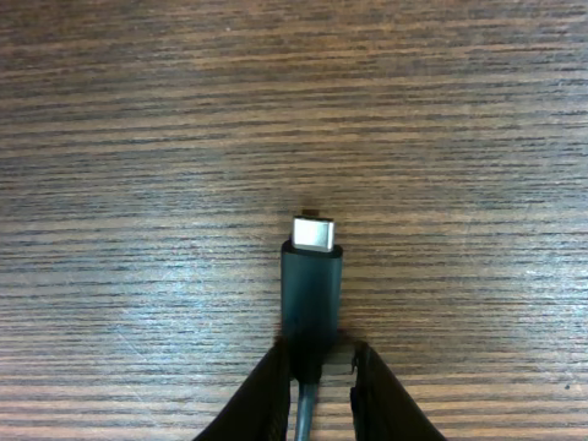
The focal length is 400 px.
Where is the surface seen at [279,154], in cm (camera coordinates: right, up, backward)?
(-0.2, 1.2, -7.5)

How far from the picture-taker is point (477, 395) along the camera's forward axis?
94 mm

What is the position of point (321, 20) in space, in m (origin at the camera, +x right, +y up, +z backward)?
(0.005, 0.033, -0.065)

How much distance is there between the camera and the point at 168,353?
9.7 centimetres

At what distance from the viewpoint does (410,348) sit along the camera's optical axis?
0.090 meters

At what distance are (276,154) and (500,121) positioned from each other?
0.041m

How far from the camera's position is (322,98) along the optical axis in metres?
0.070

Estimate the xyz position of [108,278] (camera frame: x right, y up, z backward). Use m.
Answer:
(-0.041, -0.013, -0.090)

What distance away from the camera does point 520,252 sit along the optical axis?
0.077 metres

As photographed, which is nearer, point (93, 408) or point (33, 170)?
point (33, 170)

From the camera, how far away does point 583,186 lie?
0.232 feet

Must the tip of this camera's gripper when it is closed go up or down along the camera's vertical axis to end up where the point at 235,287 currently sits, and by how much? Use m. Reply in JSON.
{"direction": "up", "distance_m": 0.020}

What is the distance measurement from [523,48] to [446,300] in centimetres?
5.1

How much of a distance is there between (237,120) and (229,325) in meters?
0.046

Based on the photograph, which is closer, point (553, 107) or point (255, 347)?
point (553, 107)

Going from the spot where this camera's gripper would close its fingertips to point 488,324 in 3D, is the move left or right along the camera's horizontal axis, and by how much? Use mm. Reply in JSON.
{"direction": "right", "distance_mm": 36}

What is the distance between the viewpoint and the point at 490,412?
0.095m

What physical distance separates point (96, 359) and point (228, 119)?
0.070 meters

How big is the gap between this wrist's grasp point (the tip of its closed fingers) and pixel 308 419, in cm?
1.6

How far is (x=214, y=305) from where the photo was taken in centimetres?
9.0

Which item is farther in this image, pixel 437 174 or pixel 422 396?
pixel 422 396

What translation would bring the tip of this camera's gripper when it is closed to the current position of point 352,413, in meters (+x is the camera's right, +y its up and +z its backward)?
(0.008, -0.014, -0.004)

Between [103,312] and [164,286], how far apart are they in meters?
0.018

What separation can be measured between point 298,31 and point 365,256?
4.4 centimetres

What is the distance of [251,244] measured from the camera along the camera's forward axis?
83 millimetres
